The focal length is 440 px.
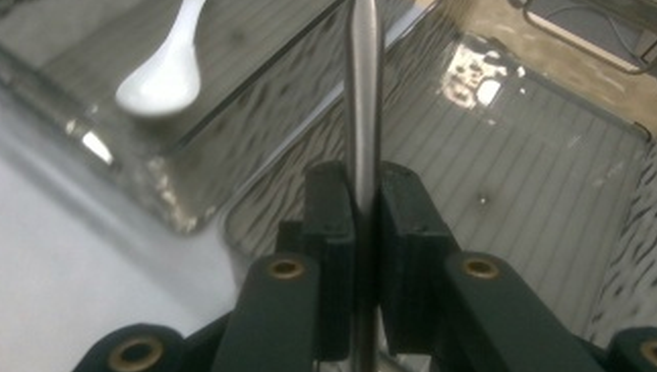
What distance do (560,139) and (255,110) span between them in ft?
0.67

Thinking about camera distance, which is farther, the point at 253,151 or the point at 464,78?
the point at 464,78

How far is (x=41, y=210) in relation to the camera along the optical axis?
218 mm

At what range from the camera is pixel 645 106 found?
295 mm

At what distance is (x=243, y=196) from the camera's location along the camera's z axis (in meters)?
0.15

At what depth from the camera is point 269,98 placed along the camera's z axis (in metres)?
0.20

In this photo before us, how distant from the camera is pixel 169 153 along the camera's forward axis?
0.16m

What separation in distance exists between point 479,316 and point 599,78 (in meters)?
0.30

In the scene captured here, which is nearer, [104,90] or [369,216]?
[369,216]

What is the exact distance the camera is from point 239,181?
0.753ft

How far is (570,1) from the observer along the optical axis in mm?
277

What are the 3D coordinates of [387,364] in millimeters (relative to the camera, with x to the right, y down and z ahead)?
(15, 47, 118)

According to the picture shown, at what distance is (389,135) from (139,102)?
143mm

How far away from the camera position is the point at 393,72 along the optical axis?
0.740 feet

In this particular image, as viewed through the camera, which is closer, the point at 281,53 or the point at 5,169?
the point at 281,53

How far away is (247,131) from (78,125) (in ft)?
0.23

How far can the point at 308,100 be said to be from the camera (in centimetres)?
25.3

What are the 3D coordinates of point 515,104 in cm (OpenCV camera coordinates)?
(12.6, -5.5, 29.9)

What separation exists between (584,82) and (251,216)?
0.877ft

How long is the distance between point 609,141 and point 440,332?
0.28m

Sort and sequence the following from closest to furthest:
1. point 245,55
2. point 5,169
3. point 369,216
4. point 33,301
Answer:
point 369,216 < point 33,301 < point 5,169 < point 245,55

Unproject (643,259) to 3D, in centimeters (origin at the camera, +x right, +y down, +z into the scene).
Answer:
(15.3, 3.5, 21.8)

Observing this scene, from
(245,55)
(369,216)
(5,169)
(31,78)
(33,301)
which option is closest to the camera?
(369,216)
